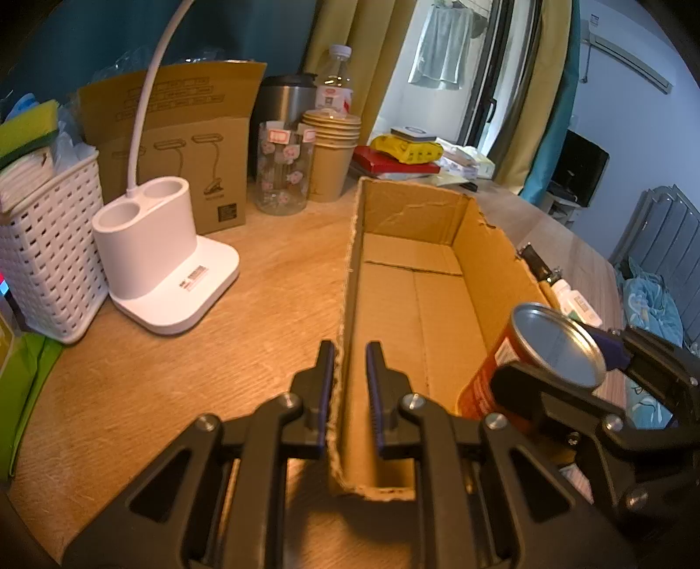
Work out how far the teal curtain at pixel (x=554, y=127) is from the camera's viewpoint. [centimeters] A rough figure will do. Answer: The depth is 74 cm.
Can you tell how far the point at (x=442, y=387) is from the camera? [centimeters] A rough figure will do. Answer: Maybe 16 cm.
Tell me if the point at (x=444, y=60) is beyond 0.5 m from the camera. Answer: Yes
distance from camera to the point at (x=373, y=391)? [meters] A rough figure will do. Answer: The depth is 0.09 m.
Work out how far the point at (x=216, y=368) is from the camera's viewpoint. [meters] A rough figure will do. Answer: 0.15 m or so.
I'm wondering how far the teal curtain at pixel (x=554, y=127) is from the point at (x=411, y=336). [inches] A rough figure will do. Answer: About 48 in.
